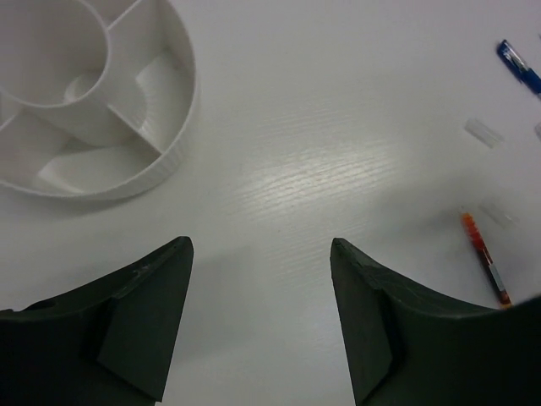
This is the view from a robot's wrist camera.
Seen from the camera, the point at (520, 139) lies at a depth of 351 millimetres.
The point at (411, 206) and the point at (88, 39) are 294 millimetres apart.
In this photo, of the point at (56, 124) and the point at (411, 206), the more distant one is the point at (411, 206).
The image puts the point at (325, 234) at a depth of 306 millimetres.
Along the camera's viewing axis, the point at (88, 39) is 190 millimetres out.
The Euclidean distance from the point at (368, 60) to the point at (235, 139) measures 155 millimetres.
